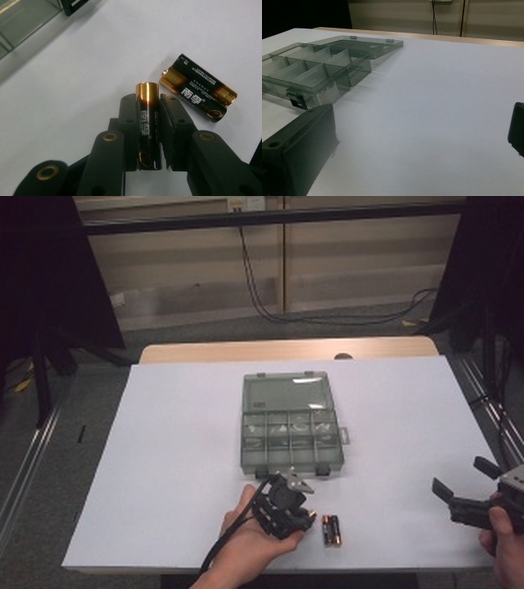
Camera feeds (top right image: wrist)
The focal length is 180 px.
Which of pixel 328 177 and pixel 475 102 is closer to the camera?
pixel 328 177

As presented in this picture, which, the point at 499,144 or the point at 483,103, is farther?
the point at 483,103

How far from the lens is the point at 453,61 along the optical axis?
34.4cm

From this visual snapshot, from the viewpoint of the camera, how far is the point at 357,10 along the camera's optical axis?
1.71 m

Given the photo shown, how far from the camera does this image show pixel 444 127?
21.0cm

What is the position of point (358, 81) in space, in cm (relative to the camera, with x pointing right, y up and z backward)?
(-5.8, 2.9, -31.5)

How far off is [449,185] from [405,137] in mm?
69

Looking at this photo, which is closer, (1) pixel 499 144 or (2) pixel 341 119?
(1) pixel 499 144

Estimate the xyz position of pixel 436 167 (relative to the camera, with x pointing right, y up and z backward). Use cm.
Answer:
(4.3, -6.8, -17.1)

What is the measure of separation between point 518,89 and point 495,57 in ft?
0.36

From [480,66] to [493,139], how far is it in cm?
17.4

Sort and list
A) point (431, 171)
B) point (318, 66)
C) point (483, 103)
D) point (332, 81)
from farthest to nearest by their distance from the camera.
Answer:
point (318, 66), point (332, 81), point (483, 103), point (431, 171)

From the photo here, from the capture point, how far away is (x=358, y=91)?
294 millimetres

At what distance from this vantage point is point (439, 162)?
174 millimetres

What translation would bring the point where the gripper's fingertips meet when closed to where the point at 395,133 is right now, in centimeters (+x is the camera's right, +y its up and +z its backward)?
(-1.3, -3.6, -10.0)

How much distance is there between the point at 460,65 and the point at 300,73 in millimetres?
287

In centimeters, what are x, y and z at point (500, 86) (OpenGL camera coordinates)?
(16.5, 1.8, -26.1)

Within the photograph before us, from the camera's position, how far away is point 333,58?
1.038 ft

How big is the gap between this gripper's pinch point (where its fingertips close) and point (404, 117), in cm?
12.2

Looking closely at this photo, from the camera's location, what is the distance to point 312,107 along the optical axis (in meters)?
0.26

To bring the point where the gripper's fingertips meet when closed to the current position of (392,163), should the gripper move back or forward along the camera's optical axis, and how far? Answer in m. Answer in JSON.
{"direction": "forward", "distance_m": 0.069}

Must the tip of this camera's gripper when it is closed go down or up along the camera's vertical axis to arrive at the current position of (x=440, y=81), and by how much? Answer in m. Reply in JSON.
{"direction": "up", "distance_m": 0.034}

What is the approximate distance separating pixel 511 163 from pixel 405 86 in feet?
0.58

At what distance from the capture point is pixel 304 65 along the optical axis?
31.9 cm

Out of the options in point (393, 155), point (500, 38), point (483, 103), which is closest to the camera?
point (393, 155)

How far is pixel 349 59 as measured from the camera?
0.34m

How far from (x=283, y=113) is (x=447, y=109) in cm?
23.5
